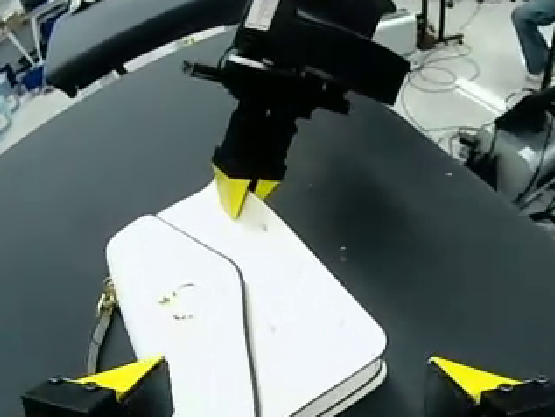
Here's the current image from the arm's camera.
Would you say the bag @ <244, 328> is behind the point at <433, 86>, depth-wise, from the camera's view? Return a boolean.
False

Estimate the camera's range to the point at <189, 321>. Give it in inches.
I'd say 8.7 inches.

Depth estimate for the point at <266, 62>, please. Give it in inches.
The camera is 8.4 inches from the point at <266, 62>.

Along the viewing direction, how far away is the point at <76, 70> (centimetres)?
90.1 centimetres from the camera.

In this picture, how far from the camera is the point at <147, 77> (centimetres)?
That's 61.6 centimetres.

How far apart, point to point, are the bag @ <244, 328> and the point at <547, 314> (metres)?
Looks like 0.226 metres.

